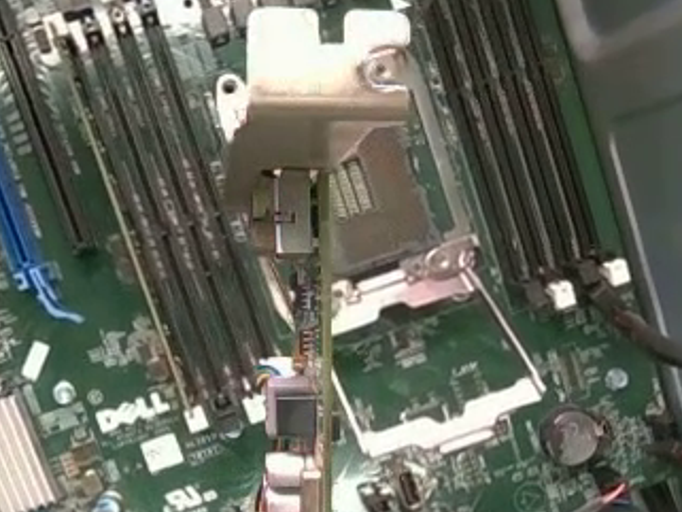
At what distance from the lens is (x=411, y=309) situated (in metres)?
0.302

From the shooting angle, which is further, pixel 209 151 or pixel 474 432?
pixel 209 151

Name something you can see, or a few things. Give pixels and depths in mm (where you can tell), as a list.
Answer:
- silver bracket [311,77]
- CPU socket [417,275]: 307 mm

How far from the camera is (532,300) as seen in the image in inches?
12.03

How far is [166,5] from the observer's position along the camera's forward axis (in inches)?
11.79

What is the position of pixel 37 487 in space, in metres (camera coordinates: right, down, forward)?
(-0.108, 0.082, 0.281)

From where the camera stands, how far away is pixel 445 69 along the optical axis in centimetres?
31.4

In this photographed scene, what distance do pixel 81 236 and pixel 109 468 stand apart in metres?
0.085

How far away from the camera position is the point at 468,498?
317mm

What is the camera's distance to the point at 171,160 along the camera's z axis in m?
0.296

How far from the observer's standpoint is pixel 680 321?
0.308m

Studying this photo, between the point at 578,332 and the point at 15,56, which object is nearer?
the point at 15,56

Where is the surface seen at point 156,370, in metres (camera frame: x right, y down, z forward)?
(-0.067, 0.042, 0.296)

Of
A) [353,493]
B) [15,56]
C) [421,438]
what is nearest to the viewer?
[421,438]

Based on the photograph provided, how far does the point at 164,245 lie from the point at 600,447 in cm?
17.8

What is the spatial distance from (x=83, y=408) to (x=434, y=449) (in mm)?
127

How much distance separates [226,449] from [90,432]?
50mm

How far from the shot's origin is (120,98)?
0.293m
